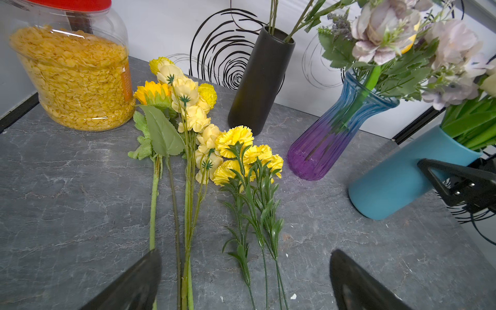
If a robot sorting these two by position mixed up its rule and ordered them left-to-right instead of right-to-left, which comes first, the blue vase near (395, 183) or the jar near (68, 40)? the jar
If a tool must reach the blue vase near (395, 183) from the side not facing the jar near (68, 40), is that right or left, from the camera's view? right
If a point cloud filter discards everything beyond a cutoff distance, which of the jar near (68, 40) or the blue vase near (395, 183) could survive while the other is cut? the jar
Using a camera frame where z increases straight out from the lens, is the z value of the jar near (68, 40) larger than that of the blue vase near (395, 183)? no
